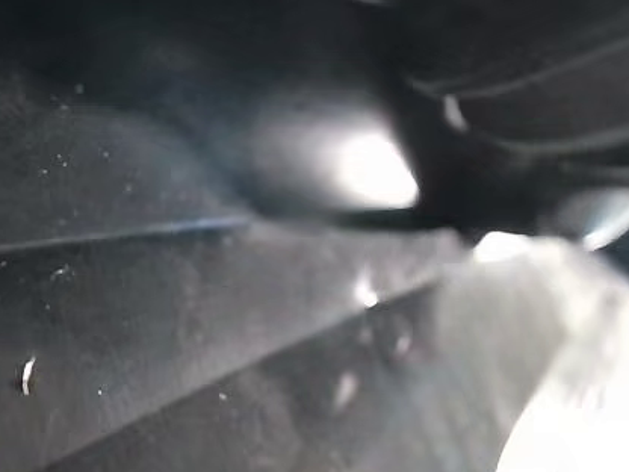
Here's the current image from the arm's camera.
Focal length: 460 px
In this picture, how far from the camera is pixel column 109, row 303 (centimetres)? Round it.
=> I'd estimate 9 centimetres.
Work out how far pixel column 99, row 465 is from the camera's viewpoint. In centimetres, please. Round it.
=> It's about 7 centimetres away.
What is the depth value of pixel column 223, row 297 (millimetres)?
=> The camera is 111 millimetres from pixel column 223, row 297.
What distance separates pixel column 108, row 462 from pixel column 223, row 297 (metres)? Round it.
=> 0.05 metres
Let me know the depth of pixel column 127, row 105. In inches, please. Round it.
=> 4 inches.
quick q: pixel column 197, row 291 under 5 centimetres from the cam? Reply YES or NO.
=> NO
